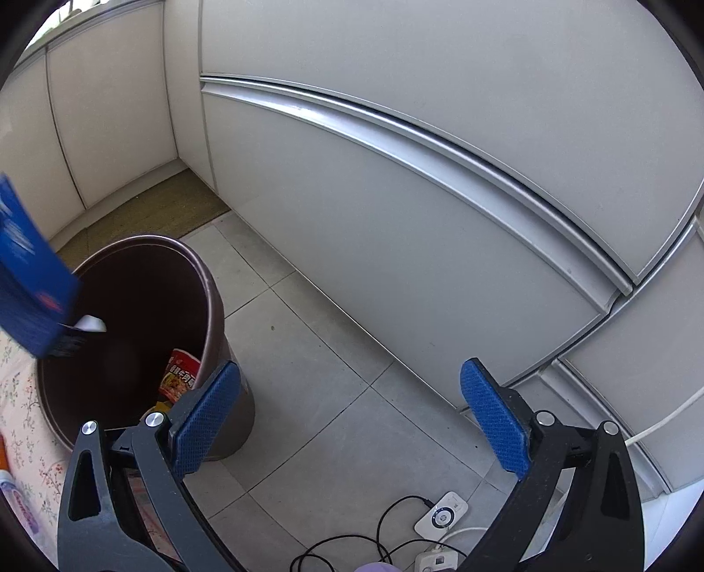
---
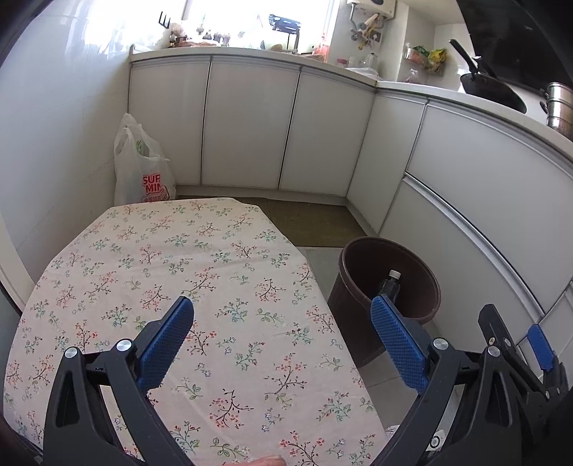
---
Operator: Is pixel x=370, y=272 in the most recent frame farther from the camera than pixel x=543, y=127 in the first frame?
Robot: Yes
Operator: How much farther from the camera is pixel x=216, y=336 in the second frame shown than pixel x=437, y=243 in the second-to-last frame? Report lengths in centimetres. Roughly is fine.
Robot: 5 cm
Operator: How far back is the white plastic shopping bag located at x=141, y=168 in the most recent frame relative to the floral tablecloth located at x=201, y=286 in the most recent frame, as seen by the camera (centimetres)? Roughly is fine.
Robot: ~39 cm
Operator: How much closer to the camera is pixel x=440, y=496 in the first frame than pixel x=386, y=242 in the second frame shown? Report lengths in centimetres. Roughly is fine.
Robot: 18 cm
